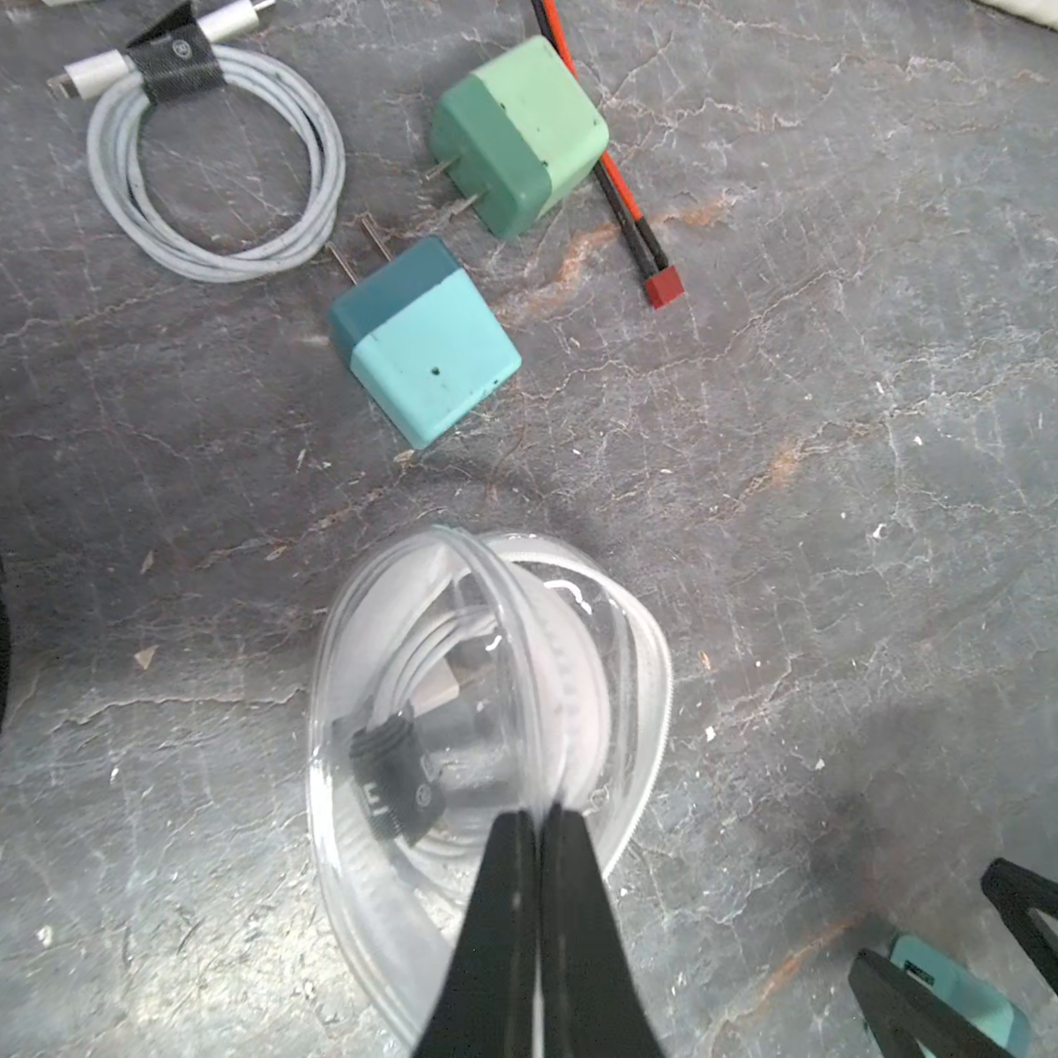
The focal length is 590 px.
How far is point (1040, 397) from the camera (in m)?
0.300
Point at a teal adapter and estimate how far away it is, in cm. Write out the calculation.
Pixel: (427, 346)
Opposite edges: (364, 385), (481, 296)
Span in the image = sqrt((481 - 364)**2 + (385 - 296)**2) = 147 px
Physical span ~ 4.2 cm
Depth = focal length * physical span / span in the image = 590 * 4.2 / 147 = 16.9 cm
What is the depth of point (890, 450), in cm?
26.3
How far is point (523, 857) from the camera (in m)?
0.081
